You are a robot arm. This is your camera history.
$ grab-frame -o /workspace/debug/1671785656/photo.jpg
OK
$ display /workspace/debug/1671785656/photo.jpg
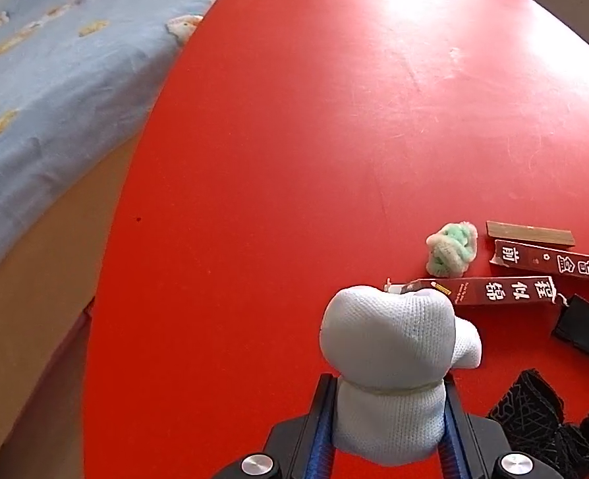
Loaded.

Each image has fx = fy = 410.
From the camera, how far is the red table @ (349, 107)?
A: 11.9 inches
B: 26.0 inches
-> A
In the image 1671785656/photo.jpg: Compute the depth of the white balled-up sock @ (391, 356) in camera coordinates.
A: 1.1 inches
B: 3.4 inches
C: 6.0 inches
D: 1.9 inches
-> B
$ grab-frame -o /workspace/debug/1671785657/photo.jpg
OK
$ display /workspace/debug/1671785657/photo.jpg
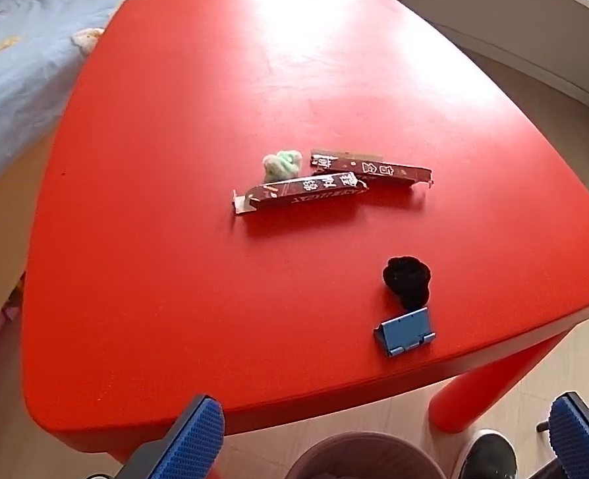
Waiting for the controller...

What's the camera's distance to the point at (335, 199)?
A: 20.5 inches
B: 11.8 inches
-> B
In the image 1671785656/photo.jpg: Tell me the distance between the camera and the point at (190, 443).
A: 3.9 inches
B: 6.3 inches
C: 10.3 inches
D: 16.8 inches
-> B
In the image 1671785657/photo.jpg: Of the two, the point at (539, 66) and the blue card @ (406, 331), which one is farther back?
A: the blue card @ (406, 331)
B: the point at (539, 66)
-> B
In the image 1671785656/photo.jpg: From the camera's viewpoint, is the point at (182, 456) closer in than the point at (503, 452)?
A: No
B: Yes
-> A
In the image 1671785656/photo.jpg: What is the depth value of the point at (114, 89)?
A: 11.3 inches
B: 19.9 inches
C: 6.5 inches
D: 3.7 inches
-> B
